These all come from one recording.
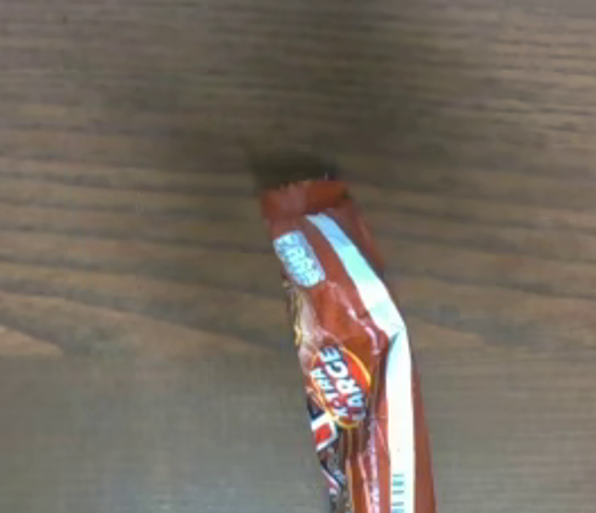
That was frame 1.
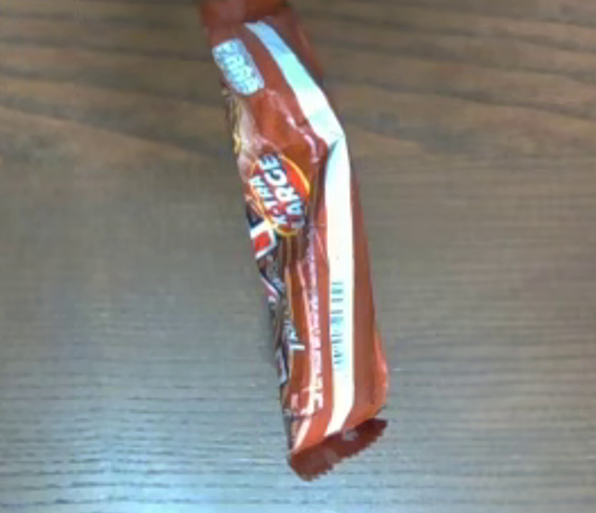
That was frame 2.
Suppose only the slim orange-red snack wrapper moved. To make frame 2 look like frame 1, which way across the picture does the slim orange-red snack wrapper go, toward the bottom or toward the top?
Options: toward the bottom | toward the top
toward the bottom
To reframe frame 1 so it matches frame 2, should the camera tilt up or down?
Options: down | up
down
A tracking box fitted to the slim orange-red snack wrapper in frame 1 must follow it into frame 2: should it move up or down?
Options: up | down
up
